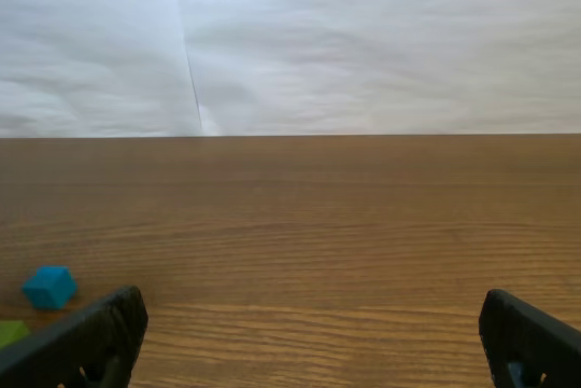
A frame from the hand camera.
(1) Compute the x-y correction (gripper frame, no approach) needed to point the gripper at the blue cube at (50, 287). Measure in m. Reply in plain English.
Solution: The in-plane displacement from the gripper axis to the blue cube at (50, 287) amounts to 0.234 m left and 0.142 m down.
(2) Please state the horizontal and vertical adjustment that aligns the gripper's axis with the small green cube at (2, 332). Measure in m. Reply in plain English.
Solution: The sideways and vertical offset from the gripper's axis to the small green cube at (2, 332) is 0.235 m left and 0.142 m down.
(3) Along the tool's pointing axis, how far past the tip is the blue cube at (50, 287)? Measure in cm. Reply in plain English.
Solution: The approach-axis offset between the TCP and the blue cube at (50, 287) is 15.7 cm.
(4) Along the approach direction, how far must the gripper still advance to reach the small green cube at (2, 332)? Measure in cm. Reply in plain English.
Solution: Along the gripper's pointing direction, the small green cube at (2, 332) lies ahead of the fingertips by 10.8 cm.
